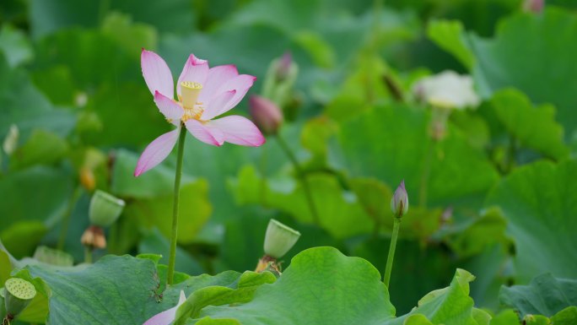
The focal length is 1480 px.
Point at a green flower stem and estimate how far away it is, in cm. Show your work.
Position in the image: (176, 204)
Endpoints: (169, 284), (183, 125)
Apparent size = sqrt((183 - 169)^2 + (284 - 125)^2) = 160 px
Real size: about 29.5 cm
Depth = focal length * real size / apparent size = 1480 * 29.5 / 160 = 272.9 cm
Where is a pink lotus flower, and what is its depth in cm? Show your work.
Position in the image: (196, 105)
Endpoints: (154, 101), (257, 128)
Apparent size = sqrt((257 - 154)^2 + (128 - 101)^2) = 106 px
Real size: about 19.5 cm
Depth = focal length * real size / apparent size = 1480 * 19.5 / 106 = 272.3 cm
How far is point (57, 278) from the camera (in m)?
2.796
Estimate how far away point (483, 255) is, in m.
4.044
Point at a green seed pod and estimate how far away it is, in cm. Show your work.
Position in the image: (18, 295)
Endpoints: (11, 315), (23, 279)
Apparent size = sqrt((23 - 11)^2 + (315 - 279)^2) = 38 px
Real size: about 6.8 cm
Depth = focal length * real size / apparent size = 1480 * 6.8 / 38 = 264.8 cm
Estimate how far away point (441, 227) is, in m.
4.060
